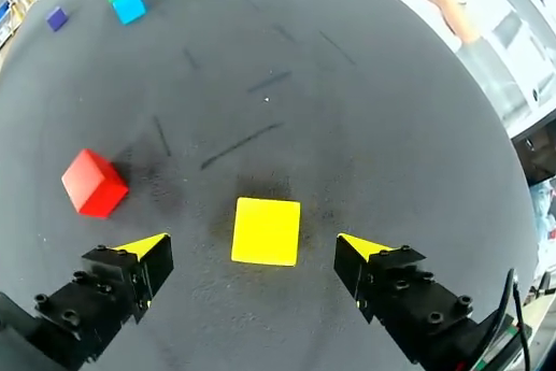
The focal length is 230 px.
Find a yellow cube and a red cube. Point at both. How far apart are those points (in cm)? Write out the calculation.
Yellow cube: at (268, 224), depth ~ 9.9 cm
Red cube: at (96, 187), depth ~ 10.3 cm
Gap across the image ~ 9.7 cm
Depth gap = 10.3 - 9.9 = 0.4 cm
Straight-line distance = sqrt(gap across the image**2 + depth gap**2) = sqrt(9.7**2 + 0.4**2) = 9.7 cm
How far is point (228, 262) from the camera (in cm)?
12.0
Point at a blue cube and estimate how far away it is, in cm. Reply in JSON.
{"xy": [129, 6], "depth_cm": 17.9}
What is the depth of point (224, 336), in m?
0.104
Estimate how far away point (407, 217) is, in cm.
12.8
